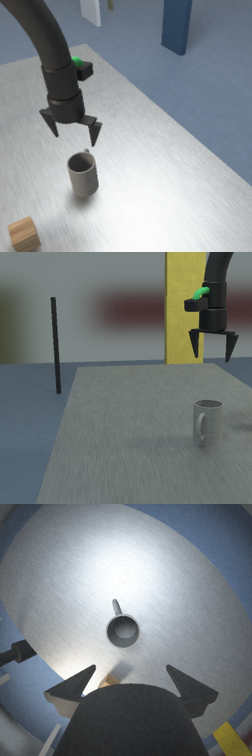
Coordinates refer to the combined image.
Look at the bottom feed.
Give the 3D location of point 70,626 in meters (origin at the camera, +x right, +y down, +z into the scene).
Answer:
(-0.160, -0.010, 0.302)

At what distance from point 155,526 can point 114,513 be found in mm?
151

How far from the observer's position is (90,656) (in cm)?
31.2

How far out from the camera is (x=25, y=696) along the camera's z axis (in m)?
1.18

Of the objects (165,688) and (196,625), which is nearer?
(196,625)

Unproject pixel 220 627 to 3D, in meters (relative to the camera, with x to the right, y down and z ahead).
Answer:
(0.310, -0.008, 0.284)

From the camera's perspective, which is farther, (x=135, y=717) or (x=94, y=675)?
(x=94, y=675)

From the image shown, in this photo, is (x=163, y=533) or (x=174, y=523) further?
(x=174, y=523)

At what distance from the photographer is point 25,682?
3.675 feet

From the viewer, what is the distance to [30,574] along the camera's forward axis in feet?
0.93

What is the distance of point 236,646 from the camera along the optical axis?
0.29 metres

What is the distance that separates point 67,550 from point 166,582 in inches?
12.72

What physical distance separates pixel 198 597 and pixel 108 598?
0.26m

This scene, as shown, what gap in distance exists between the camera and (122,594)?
0.934 ft

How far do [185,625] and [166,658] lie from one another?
109mm

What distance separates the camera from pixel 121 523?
25.0 cm

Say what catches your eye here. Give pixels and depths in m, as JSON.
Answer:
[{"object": "mug", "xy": [122, 628], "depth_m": 0.293}]

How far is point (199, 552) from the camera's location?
25.2cm
